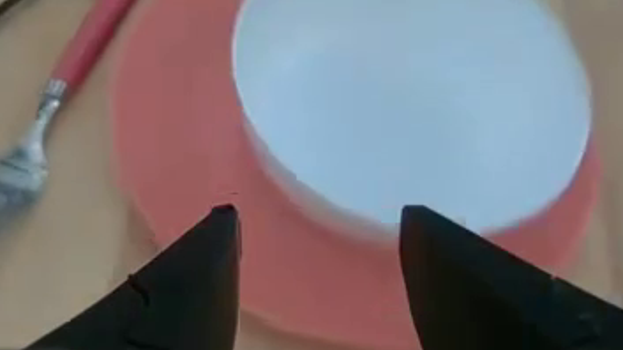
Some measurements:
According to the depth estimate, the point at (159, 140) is 0.309 m from the camera.
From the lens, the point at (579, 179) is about 0.329 m away.
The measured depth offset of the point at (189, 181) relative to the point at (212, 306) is 0.224 m.
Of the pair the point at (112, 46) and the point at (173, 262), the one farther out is the point at (112, 46).
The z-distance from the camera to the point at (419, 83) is 0.330 m.
